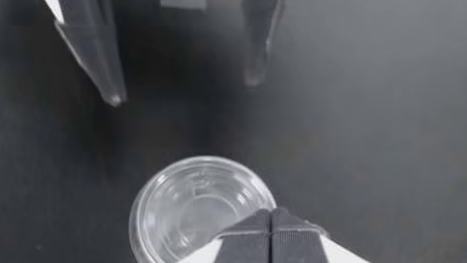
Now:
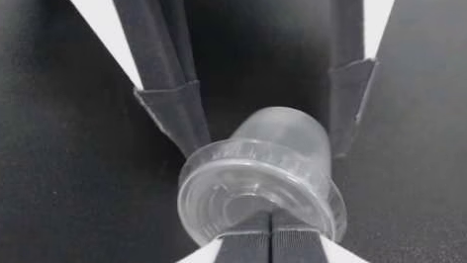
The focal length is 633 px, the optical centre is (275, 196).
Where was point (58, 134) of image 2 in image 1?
[43, 195]
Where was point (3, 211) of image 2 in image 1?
out of view
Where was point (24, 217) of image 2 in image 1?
out of view
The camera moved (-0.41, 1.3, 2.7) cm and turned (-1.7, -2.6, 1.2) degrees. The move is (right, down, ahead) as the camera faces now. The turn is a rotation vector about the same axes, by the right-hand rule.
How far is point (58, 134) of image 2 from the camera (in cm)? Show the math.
Match in image 1: (43, 195)
Lens distortion: small
Corrected for the turn = (43, 195) rotated by (1.7, 2.6, -1.2) degrees = (75, 181)
Disparity in y = 181 - 134 = 47 px
Pixels from centre = 181 - 196 = -15 px
Depth = (focal length * move down - pixels from centre * move ahead) / disparity = (633 * 1.3 - (-15) * 2.7) / 47 = (822.9 - (-40.5)) / 47 = 863.4 / 47 = 18.4 cm
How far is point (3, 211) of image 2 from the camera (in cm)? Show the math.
Match in image 1: out of view, so can't triangulate
Depth by eye: about 17.3 cm
